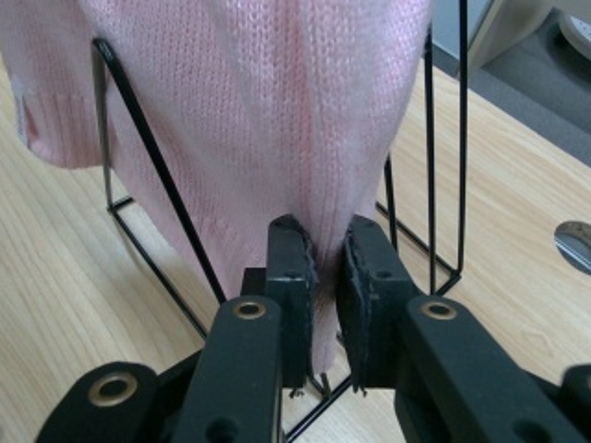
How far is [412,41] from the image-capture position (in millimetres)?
87

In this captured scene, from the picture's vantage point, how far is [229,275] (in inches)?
6.82

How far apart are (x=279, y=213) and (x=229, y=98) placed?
0.115 ft

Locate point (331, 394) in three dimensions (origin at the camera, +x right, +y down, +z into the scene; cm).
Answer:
(2.0, 9.7, 22.5)

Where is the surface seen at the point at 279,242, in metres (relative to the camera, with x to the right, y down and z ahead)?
(-0.004, 0.005, 0.092)

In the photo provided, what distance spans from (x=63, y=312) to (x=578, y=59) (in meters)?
1.905

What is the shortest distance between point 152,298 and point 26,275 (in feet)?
0.262

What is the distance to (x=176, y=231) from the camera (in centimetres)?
17.8

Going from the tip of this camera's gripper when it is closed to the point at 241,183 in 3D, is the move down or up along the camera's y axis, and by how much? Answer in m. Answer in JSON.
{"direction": "up", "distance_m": 0.018}

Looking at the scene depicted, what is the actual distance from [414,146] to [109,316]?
0.269 m

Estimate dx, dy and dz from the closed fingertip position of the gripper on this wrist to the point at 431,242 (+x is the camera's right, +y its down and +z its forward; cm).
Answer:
(7.6, 0.6, 13.4)

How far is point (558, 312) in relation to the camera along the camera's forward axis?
0.892ft

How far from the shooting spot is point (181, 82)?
0.377ft

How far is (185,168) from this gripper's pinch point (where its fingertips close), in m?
0.065

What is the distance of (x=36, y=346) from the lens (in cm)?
22.3

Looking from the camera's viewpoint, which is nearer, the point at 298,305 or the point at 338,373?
the point at 298,305

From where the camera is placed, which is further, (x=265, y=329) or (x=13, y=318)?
(x=13, y=318)

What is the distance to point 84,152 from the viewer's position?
18.8 centimetres

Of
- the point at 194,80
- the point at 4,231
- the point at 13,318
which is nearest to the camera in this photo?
the point at 194,80

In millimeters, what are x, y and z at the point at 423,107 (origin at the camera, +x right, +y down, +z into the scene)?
(120, -106, 377)

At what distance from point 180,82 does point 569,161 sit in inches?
14.41

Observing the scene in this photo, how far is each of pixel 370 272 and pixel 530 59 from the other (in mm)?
1784

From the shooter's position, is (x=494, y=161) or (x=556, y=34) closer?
(x=494, y=161)

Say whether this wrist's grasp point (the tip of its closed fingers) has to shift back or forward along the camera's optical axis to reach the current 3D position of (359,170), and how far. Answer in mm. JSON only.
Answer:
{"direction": "back", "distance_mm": 18}

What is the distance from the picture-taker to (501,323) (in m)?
0.263

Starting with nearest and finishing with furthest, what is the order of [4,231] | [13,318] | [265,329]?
[265,329] < [13,318] < [4,231]

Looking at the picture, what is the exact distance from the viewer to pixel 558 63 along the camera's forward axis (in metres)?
1.517
